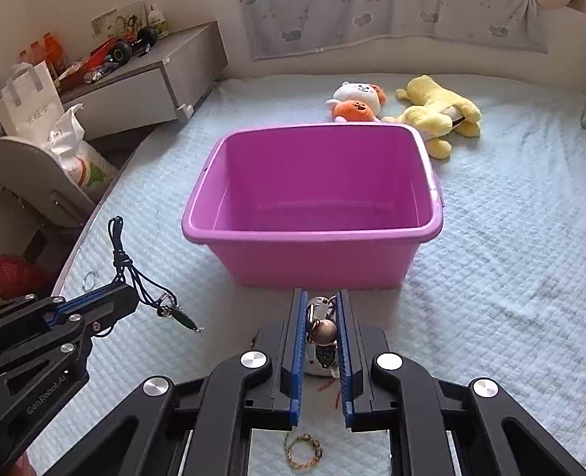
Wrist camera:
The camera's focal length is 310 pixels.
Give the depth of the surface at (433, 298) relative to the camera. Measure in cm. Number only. 48.4
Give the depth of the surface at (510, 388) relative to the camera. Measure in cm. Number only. 36.2
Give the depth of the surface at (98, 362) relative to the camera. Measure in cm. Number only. 50.8
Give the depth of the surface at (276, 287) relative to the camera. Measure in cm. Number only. 54.8
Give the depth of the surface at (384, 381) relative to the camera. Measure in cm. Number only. 7.0
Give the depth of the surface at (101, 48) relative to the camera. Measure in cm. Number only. 83.7
